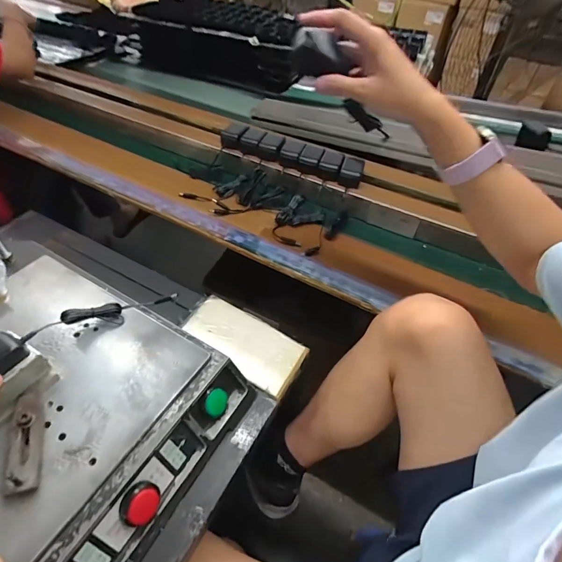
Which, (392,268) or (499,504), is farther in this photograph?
(392,268)

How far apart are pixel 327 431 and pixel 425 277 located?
30.0 centimetres

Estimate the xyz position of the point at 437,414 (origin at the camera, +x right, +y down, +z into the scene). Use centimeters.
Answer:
(19.5, 16.6, 45.6)

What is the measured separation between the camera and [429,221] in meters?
0.656

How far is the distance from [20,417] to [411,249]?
25.43 inches

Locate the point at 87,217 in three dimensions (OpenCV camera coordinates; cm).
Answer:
(-79.7, -26.3, 150.6)

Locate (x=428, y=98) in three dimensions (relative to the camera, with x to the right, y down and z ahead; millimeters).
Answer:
(156, -193, 386)

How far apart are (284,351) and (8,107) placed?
37.69 inches

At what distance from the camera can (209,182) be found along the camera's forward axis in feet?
2.584

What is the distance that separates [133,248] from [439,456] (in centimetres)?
150.8

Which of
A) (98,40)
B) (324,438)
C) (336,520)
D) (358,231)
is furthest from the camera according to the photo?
(98,40)

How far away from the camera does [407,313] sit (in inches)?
18.85

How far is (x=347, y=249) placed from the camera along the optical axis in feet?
2.171

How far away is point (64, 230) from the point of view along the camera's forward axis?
0.754m

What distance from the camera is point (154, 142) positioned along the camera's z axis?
87.3 centimetres

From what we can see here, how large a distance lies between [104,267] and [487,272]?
2.329 ft

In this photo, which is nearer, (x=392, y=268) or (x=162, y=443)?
(x=162, y=443)

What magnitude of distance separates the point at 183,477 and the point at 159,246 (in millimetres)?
1332

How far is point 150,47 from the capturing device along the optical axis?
1122mm

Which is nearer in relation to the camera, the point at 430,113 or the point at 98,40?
the point at 430,113

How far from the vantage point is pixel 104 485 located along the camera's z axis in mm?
388

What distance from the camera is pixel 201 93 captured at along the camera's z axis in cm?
111.3

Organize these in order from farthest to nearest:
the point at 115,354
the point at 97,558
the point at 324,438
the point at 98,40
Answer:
the point at 98,40, the point at 324,438, the point at 115,354, the point at 97,558
